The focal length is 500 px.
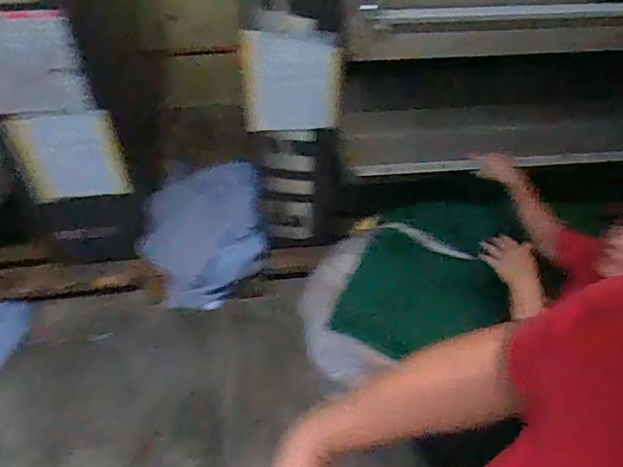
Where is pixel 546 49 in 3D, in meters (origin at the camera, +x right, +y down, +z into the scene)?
(0.595, -0.467, 1.256)

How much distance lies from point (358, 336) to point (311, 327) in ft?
0.440

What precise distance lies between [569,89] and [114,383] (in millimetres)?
1716

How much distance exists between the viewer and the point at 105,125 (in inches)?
54.27

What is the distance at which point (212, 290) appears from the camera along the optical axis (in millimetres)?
1767

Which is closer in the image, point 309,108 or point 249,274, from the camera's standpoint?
point 309,108

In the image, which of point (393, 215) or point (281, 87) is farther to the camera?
point (393, 215)

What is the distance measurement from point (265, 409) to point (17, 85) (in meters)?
1.162

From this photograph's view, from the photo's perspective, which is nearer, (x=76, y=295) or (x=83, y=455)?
(x=83, y=455)

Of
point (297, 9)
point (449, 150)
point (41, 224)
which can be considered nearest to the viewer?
point (297, 9)

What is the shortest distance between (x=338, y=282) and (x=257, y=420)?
19.93 inches

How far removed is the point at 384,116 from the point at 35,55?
98.7 centimetres

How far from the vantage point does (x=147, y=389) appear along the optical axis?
5.083ft

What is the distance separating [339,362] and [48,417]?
893 mm

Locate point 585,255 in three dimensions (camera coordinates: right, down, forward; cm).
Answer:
(75.4, 6.0, 136.3)

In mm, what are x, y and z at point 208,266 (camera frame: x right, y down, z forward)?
(-366, 117, 1753)

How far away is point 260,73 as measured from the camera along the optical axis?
130.9 centimetres

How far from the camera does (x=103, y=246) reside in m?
1.672

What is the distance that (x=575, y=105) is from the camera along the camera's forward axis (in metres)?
1.655

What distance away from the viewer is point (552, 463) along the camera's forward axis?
264 millimetres

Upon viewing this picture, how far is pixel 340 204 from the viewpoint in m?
1.695

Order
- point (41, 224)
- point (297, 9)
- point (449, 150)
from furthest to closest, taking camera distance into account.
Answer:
point (449, 150)
point (41, 224)
point (297, 9)

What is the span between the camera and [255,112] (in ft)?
4.662
